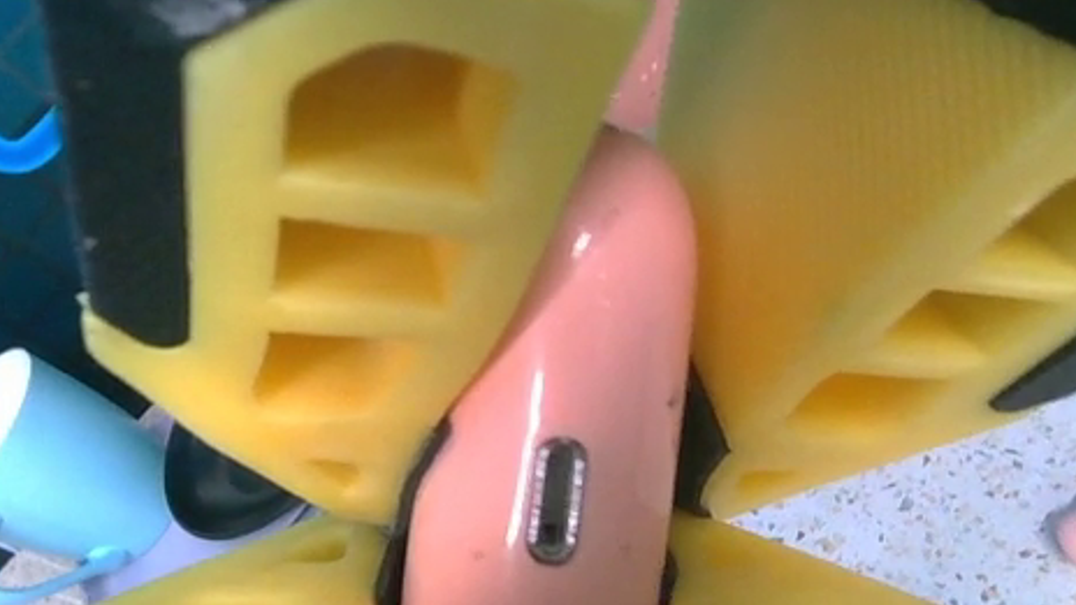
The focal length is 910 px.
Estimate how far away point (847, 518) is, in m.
0.268
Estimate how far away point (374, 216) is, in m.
0.046
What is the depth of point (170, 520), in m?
0.461
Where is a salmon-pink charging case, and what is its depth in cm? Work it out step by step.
Pixel: (548, 460)
Edges: (442, 445), (673, 470)
Span in pixels = √((673 - 442)² + (470 - 445)²) = 232 px
Real span ≈ 1.7 cm
Distance = focal length × real span / span in pixels = 910 × 1.7 / 232 = 6.7 cm
